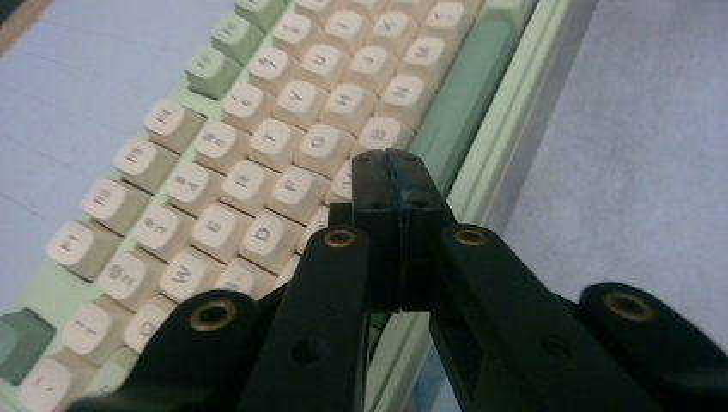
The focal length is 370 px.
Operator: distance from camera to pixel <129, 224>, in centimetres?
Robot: ~15.5 centimetres
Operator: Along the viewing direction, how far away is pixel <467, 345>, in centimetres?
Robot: ~7.4 centimetres
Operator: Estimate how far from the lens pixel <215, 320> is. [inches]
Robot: ~2.4 inches
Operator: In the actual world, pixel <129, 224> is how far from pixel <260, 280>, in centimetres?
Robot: ~6.9 centimetres
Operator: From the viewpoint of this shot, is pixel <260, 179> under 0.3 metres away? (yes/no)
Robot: Yes
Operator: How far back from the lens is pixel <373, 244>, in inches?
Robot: ~3.5 inches
